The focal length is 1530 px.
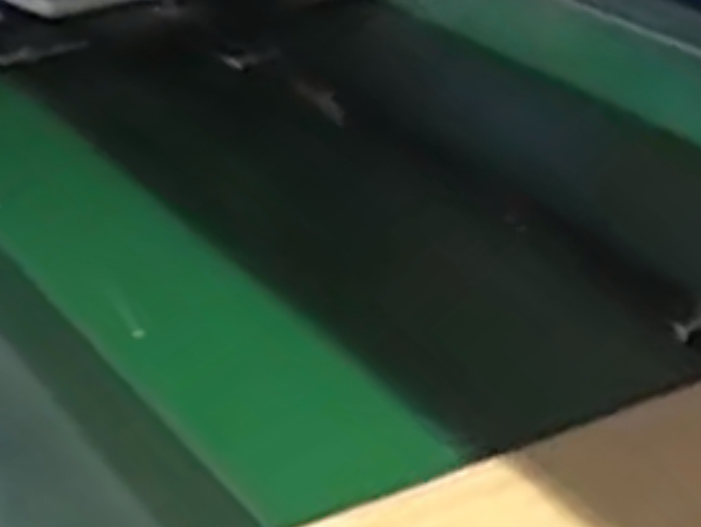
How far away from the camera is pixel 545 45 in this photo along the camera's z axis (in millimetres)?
1426

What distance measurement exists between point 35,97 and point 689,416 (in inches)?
32.13

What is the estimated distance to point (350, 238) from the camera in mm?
1386

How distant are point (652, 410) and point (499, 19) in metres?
0.747

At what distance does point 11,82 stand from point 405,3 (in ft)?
1.277

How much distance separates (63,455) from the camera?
2.572 ft

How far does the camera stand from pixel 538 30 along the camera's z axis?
4.759 ft

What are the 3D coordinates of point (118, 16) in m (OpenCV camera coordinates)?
(-0.217, -0.230, 1.438)

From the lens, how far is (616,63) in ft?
4.551

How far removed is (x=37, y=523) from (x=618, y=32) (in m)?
0.840

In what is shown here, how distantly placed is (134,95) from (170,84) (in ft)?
0.133

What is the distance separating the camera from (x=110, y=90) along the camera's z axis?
1.396 metres

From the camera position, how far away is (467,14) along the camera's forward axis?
1.489 m

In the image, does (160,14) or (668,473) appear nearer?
(668,473)

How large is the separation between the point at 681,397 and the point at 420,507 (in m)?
0.162

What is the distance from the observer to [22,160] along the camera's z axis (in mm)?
1243

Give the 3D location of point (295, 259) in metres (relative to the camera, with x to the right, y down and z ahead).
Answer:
(-0.049, -0.003, 1.377)

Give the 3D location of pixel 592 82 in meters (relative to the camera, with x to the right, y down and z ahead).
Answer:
(0.216, -0.161, 1.365)

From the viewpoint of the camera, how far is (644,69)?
1.376 metres
